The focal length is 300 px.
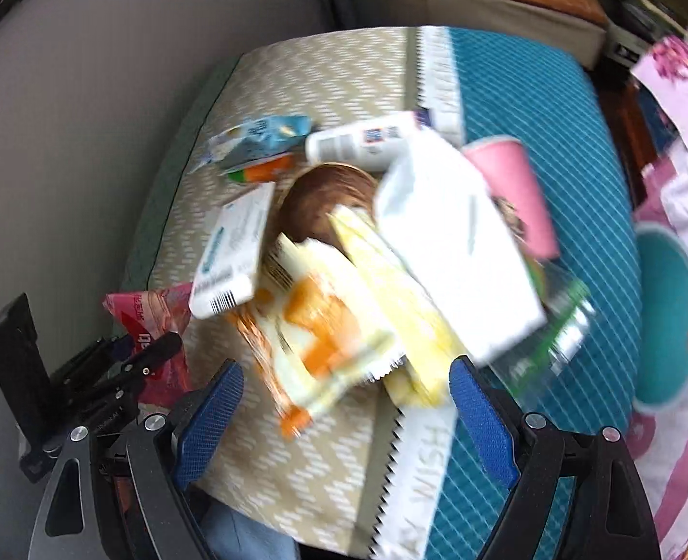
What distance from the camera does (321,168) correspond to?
22.7 cm

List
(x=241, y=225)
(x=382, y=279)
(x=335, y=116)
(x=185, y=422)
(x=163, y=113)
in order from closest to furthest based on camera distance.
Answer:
(x=185, y=422) < (x=382, y=279) < (x=241, y=225) < (x=335, y=116) < (x=163, y=113)

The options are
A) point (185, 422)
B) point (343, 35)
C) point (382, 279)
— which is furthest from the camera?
point (343, 35)

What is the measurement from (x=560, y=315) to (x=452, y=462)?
0.443ft

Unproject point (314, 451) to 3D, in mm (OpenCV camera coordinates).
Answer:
(-24, 140, 213)

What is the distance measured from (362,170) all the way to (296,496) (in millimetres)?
270

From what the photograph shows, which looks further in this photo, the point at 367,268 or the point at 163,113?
the point at 163,113

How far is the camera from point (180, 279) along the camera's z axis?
286mm

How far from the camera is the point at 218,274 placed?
0.590ft

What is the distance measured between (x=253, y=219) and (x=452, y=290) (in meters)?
0.15

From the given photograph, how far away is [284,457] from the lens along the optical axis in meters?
0.22

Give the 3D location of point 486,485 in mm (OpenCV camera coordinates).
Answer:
(112, 161, 172)

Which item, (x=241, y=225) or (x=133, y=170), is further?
(x=133, y=170)

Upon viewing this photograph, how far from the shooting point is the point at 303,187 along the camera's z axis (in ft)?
0.78

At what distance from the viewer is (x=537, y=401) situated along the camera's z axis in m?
0.18

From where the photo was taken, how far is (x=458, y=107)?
253 millimetres

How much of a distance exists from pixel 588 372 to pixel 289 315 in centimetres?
23.7

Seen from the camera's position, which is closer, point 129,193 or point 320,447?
point 320,447

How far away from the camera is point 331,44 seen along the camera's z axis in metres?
0.33

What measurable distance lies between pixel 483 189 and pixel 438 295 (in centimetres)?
6.4

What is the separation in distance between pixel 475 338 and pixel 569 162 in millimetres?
224

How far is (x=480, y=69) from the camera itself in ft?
0.85

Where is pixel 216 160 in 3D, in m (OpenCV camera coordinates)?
(-0.134, -0.126, 0.274)
